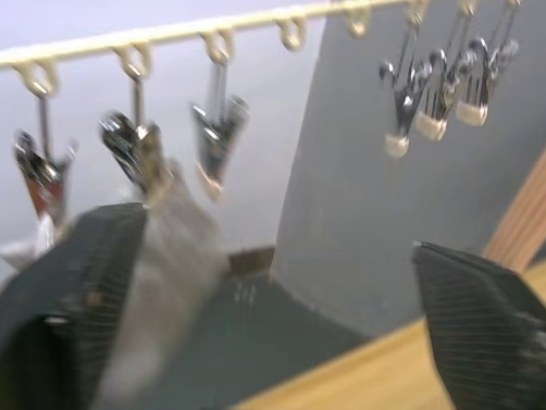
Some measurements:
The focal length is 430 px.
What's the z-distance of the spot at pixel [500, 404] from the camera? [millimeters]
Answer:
Close to 71 millimeters.
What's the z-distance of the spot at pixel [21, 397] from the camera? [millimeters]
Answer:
Close to 61 millimeters.
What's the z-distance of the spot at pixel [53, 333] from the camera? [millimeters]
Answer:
Close to 62 millimeters.
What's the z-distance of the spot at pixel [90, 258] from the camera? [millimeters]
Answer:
Close to 70 millimeters.
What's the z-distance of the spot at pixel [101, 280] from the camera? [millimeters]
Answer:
Close to 69 millimeters.
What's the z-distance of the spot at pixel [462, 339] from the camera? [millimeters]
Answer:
Close to 82 millimeters.
